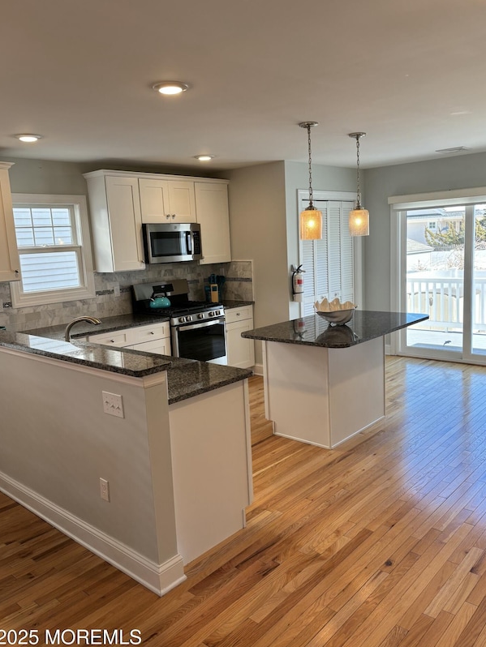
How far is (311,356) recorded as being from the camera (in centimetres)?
381

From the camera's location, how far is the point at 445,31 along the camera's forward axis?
6.93 feet

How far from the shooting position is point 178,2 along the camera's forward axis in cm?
173

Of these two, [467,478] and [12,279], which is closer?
[467,478]

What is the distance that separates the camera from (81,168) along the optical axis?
4.92 meters

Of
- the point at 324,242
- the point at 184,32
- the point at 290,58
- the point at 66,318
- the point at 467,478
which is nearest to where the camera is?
the point at 184,32

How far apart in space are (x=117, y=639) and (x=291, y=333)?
2.37 metres

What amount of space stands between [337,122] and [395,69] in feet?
3.83

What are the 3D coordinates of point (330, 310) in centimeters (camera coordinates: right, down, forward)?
(68, -10, 395)

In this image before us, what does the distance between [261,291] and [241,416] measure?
10.6ft

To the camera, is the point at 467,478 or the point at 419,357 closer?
the point at 467,478

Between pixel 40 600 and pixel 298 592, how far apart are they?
3.88ft

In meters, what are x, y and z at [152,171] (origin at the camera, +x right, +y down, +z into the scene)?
(-1.00, -1.68, 5.61)

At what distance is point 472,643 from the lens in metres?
1.98

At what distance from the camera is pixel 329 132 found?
4.04m

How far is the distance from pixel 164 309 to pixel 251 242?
1.31 m

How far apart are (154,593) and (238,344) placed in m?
3.64

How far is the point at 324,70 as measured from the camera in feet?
8.29

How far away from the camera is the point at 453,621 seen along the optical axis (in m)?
2.09

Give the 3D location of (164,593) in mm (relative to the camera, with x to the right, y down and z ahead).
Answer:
(-360, 1237, 2319)

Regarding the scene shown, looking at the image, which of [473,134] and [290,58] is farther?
[473,134]

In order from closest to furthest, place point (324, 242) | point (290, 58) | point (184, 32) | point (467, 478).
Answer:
point (184, 32)
point (290, 58)
point (467, 478)
point (324, 242)

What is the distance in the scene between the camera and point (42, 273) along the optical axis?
4752 millimetres
